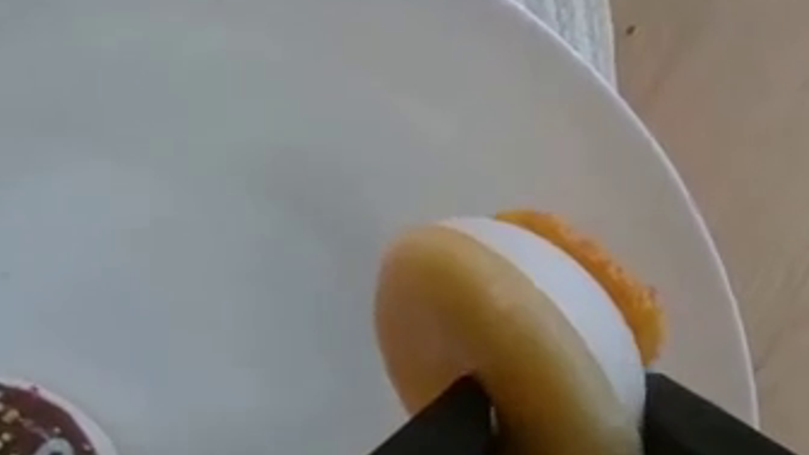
> Would the hand remain short of the white plate at pixel x=49, y=167 following a 3 cm forward move along its axis? (Y/N)
N
> I'm teleoperating. How do I nudge the gripper in its own frame to get to the orange donut at pixel x=533, y=371?
left: 0.2 cm, then up: 1.4 cm, then back: 1.6 cm
> How far is the white plate at pixel x=49, y=167 laterally from where the fingertips are?
left: 7.3 cm
> on the wrist cam picture how far up or down is the white plate at pixel x=49, y=167 from where the fingers aim
up: 3.0 cm
